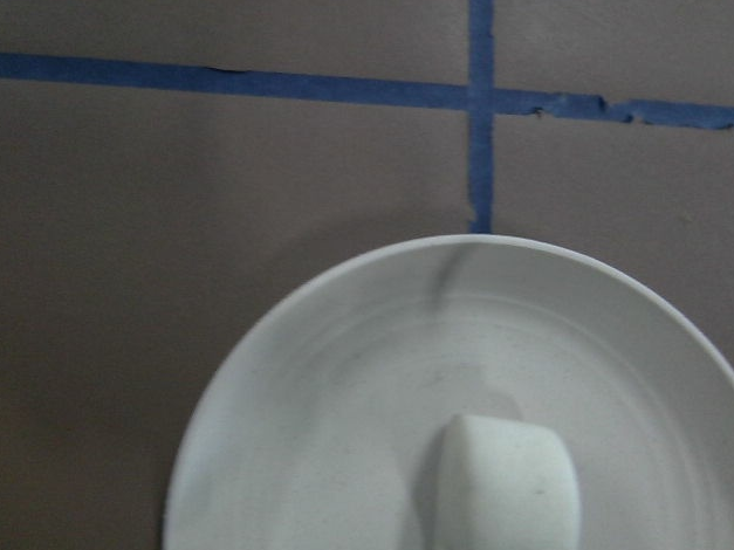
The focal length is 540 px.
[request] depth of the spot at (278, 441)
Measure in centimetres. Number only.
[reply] 18.8
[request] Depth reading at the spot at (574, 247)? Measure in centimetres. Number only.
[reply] 20.9
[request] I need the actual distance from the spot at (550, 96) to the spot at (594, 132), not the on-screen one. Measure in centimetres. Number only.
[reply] 2.2
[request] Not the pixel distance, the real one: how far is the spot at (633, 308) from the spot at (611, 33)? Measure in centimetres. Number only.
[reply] 11.2
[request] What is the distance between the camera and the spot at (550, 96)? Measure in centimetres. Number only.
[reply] 21.3
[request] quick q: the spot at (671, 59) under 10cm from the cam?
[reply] Nope
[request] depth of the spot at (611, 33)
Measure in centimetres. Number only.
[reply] 21.7
